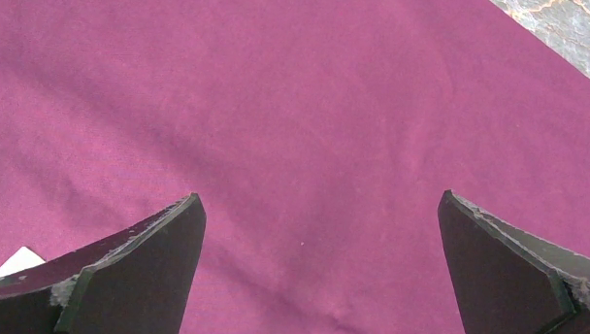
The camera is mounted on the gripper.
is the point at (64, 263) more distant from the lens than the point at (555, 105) no
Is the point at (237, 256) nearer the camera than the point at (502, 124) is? yes
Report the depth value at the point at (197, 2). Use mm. 303
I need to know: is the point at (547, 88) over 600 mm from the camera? no
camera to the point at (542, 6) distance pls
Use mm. 374
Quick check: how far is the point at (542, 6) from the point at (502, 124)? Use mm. 135
